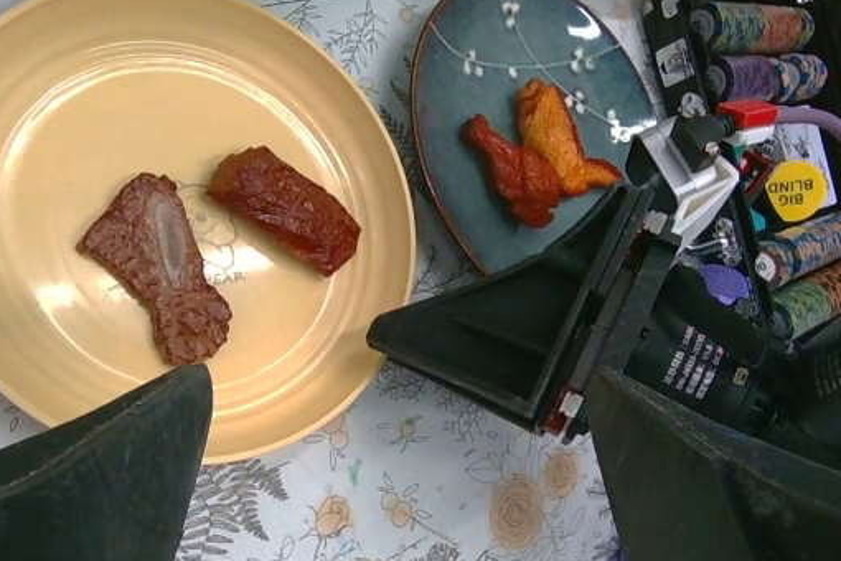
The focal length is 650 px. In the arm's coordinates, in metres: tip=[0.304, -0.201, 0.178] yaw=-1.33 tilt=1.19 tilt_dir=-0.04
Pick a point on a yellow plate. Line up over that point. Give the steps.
Yellow plate: at (101, 83)
Going straight down, the gripper lands at: (194, 413)
Gap right in the picture ≈ -0.053 m
Gap up in the picture ≈ 0.133 m
Picture right, in the arm's axes = (cos(yaw), sin(yaw)) = (cos(-1.33), sin(-1.33)) = (0.238, -0.971)
Picture up, in the arm's axes = (-sin(yaw), cos(yaw)) = (0.971, 0.238)
Move = gap right × picture right + gap up × picture up = -0.053 × (0.238, -0.971) + 0.133 × (0.971, 0.238) = (0.117, 0.083) m
New position = tip + move = (0.304, -0.201) + (0.117, 0.083) = (0.421, -0.118) m
Length of the move = √(0.117² + 0.083²) = 0.143 m
Lined up to begin with (within 0.02 m)? 0.143 ≥ 0.02, so no
